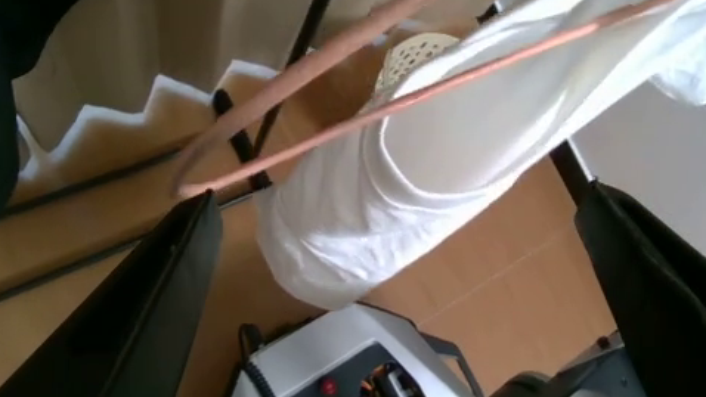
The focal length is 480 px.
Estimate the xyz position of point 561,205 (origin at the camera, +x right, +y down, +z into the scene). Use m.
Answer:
(0.702, 0.024, 1.579)

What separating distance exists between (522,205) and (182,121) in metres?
1.045

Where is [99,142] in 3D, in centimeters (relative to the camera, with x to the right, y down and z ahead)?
(-60.1, -13.3, 115.7)

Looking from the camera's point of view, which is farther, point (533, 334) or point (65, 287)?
point (533, 334)

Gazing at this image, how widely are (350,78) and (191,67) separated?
47.4cm

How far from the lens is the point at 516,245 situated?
1.481 metres

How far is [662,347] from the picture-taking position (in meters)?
0.114

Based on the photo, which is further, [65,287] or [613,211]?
[65,287]

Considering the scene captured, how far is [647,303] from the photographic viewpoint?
0.371 ft

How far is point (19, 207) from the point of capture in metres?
1.054

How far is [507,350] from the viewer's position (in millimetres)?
1368

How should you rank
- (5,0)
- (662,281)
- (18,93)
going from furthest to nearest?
(18,93) > (5,0) > (662,281)

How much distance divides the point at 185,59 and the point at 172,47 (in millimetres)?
41

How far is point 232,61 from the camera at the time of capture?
124.0 cm

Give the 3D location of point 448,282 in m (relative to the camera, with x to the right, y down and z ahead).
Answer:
(0.278, 0.244, 1.371)

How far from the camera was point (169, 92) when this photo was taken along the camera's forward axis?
49.31 inches

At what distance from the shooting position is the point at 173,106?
1.247m

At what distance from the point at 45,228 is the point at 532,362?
52.09 inches

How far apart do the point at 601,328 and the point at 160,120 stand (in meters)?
1.448

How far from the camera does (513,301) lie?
142.2 centimetres

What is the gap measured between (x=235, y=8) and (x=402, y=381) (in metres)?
0.852

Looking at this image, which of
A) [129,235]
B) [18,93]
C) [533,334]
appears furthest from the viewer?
[533,334]

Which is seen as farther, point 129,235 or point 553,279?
point 553,279
